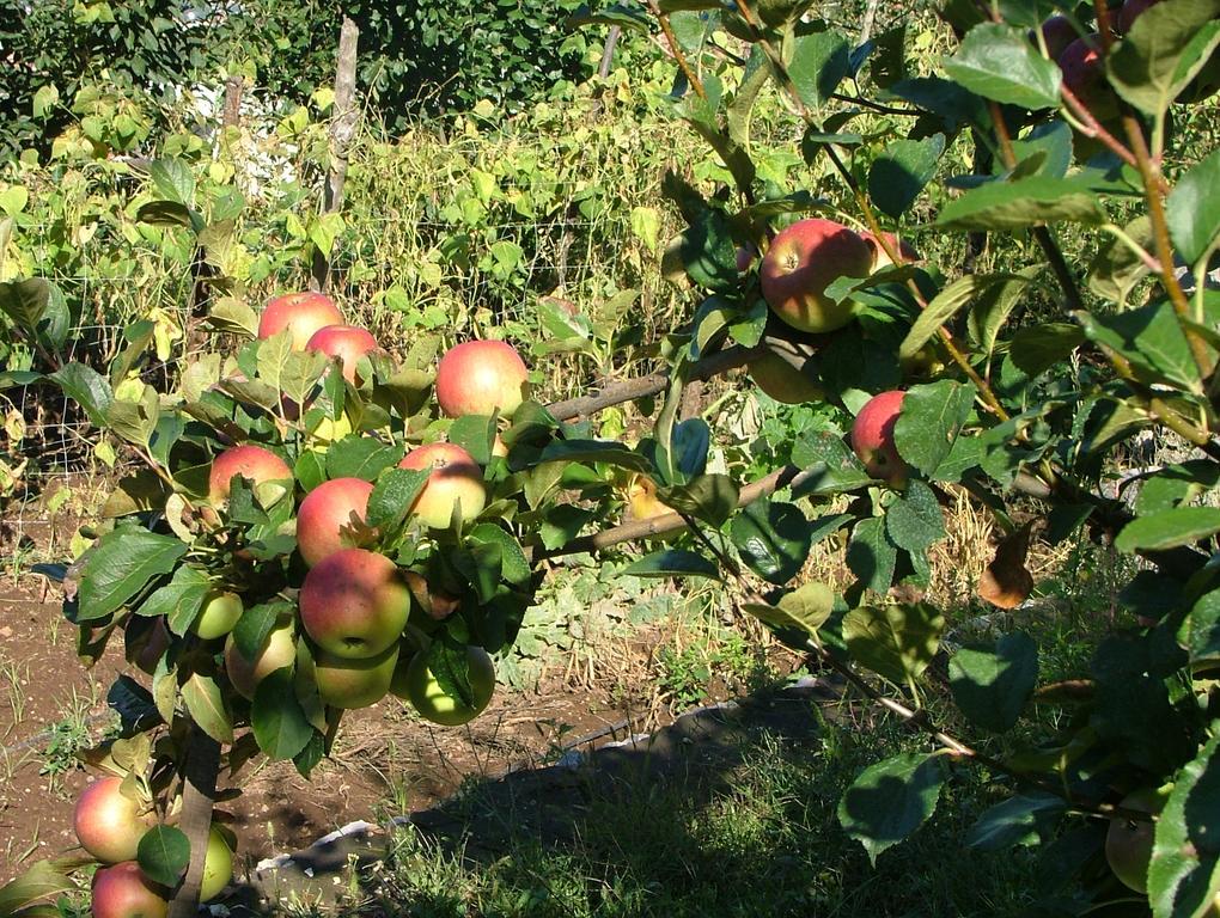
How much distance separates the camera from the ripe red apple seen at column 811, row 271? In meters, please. 1.44 m
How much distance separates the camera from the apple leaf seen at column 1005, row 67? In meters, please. 1.08 m
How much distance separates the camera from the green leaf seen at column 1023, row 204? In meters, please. 1.00 m
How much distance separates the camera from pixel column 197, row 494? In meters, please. 1.60 m
